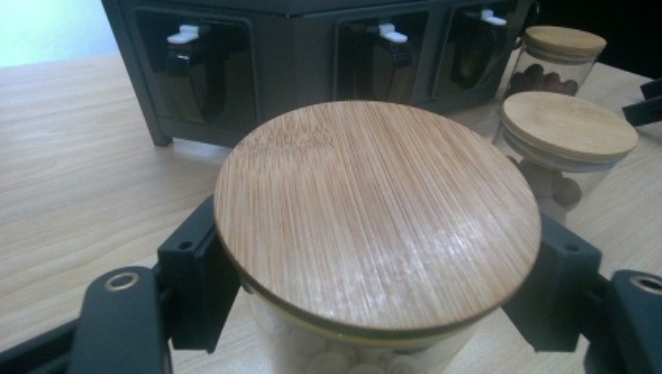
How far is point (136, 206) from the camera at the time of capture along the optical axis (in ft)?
0.74

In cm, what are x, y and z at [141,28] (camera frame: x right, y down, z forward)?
(-11.7, -9.8, 20.7)

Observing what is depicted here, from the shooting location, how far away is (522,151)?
15.2cm

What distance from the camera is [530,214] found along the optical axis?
0.07m

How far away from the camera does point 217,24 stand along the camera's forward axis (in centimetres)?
19.7

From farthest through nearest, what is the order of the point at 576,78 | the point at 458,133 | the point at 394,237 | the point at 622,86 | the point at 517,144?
the point at 622,86, the point at 576,78, the point at 517,144, the point at 458,133, the point at 394,237

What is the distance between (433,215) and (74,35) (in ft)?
6.55

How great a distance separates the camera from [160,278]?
0.232 feet

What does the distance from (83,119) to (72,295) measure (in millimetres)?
206

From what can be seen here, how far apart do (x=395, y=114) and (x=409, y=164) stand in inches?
0.91

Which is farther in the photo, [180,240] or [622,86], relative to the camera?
[622,86]

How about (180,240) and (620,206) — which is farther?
(620,206)

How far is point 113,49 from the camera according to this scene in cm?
163.8

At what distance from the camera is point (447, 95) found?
11.79 inches

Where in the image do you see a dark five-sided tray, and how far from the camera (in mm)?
(289, 53), 201 mm

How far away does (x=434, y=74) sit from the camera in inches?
10.72

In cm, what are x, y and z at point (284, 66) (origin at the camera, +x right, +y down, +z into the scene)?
(-2.8, -7.4, 20.7)

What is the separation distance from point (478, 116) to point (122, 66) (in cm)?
41.6
